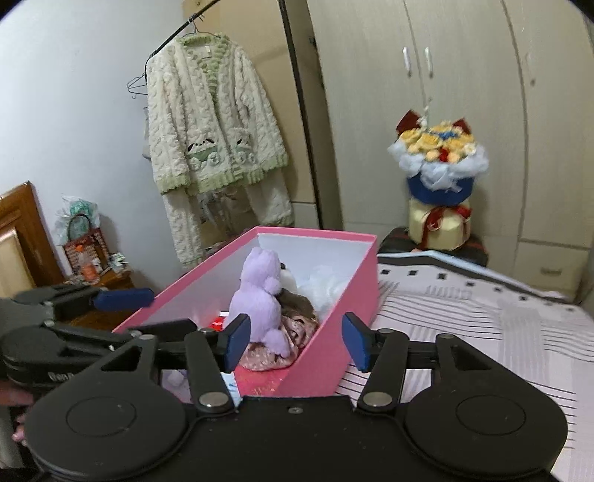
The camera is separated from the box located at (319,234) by 40 cm.
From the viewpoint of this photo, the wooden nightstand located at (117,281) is 100 cm away.
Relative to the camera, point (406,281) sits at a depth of 45 cm.
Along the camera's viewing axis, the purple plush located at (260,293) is 28 cm out.
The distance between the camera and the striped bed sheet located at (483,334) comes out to 30 cm.
